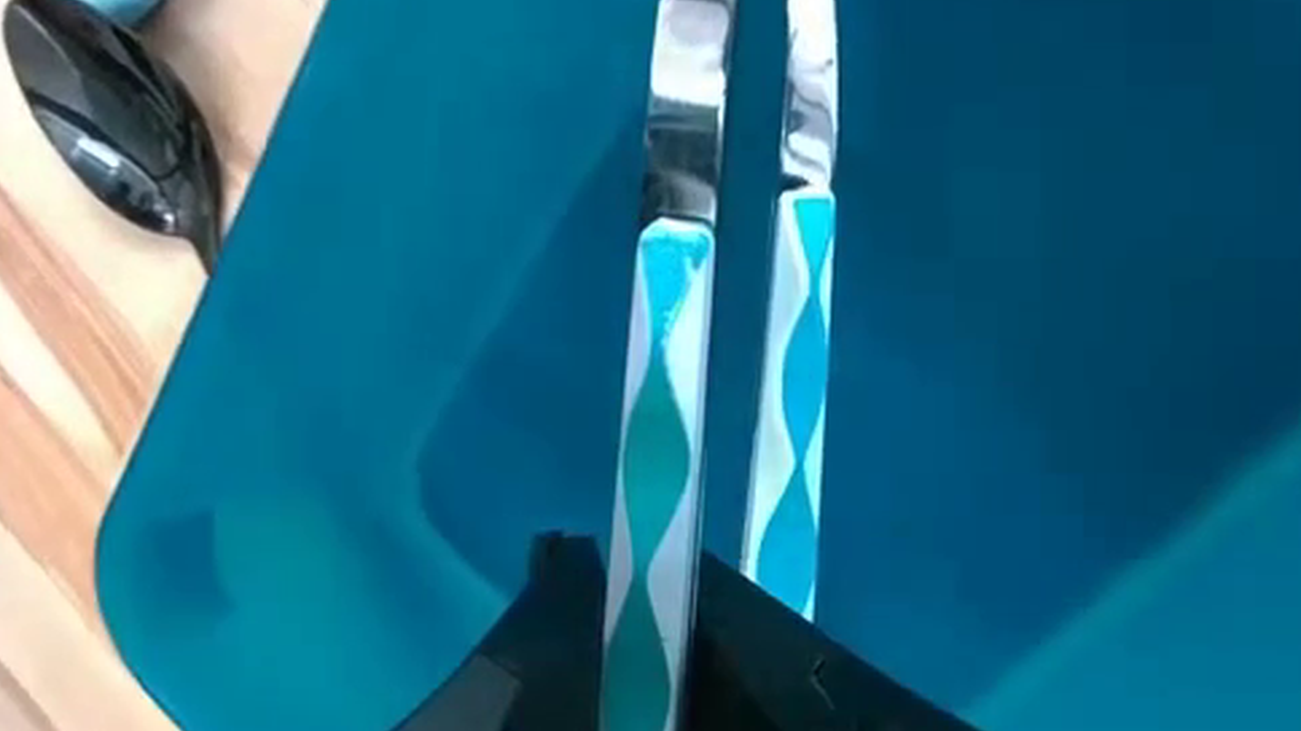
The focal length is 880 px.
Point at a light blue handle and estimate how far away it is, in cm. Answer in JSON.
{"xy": [127, 1], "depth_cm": 17.9}
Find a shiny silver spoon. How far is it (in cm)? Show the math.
Location: (116, 108)
Opposite edges: (73, 170), (170, 73)
Size in the image = sqrt((170 - 73)^2 + (170 - 73)^2) = 137 px
Actual size ≈ 2.9 cm
Depth = focal length * actual size / size in the image = 880 * 2.9 / 137 = 18.6 cm
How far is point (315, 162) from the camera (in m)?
0.104
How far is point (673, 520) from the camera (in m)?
0.076
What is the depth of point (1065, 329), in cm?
12.5
